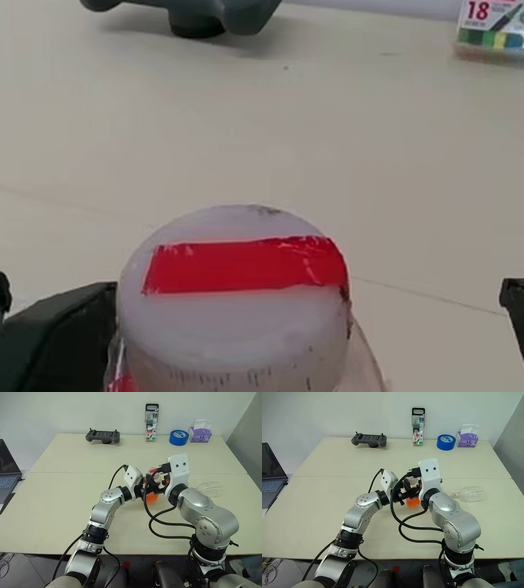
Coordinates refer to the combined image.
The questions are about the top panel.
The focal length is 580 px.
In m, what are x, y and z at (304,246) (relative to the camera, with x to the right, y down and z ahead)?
(0.007, 0.008, 0.093)

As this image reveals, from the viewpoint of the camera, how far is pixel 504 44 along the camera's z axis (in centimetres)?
51.7

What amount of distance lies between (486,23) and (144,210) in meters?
0.347

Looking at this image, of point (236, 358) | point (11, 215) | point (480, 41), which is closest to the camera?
point (236, 358)

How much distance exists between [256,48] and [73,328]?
519 mm

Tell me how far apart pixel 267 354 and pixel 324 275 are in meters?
0.016

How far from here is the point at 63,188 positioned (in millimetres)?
401

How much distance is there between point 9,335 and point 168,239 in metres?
0.031

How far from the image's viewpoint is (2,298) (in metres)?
0.156

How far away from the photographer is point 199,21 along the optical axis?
1.874 ft

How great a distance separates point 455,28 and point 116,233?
0.418m

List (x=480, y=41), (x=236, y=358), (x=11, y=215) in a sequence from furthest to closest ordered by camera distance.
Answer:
1. (x=480, y=41)
2. (x=11, y=215)
3. (x=236, y=358)

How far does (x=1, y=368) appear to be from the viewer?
0.065 metres

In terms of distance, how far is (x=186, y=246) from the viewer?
9.4 centimetres

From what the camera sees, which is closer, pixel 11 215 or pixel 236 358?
pixel 236 358

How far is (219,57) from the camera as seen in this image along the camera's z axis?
1.833ft

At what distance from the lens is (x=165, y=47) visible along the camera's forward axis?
58.0 centimetres

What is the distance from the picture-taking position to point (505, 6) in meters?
0.511

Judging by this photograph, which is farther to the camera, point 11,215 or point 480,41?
point 480,41

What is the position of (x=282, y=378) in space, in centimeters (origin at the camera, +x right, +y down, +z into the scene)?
(0.3, 2.6, 8.1)

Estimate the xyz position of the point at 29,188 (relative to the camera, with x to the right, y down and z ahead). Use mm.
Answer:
(-162, -5, 402)

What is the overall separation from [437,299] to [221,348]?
25.3 cm
